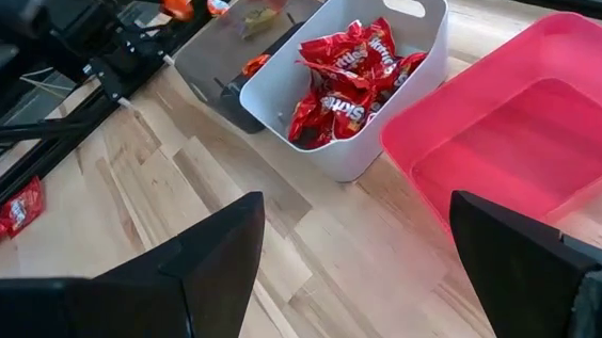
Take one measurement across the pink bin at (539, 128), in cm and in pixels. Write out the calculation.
Real size ≈ 13.3 cm
Edge pixels: (490, 54), (588, 199)
Apparent size = √((588 - 490)² + (199 - 54)²) = 175 px
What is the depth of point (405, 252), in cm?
29.6
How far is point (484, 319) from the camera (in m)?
0.250
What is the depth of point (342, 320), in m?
0.288
